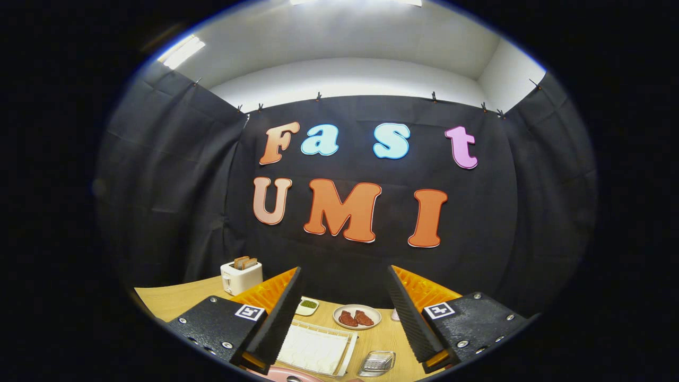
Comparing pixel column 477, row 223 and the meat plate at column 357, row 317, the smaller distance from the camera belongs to the meat plate at column 357, row 317.
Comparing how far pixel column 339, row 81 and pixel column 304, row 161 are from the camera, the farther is pixel column 339, row 81.
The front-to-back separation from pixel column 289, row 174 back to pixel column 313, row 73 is 21.7 centimetres.
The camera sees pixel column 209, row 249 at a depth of 80.0 centimetres.
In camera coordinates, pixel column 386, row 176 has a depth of 77.9 centimetres.
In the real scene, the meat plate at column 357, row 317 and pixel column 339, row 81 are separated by 163.7 centimetres, point to point.
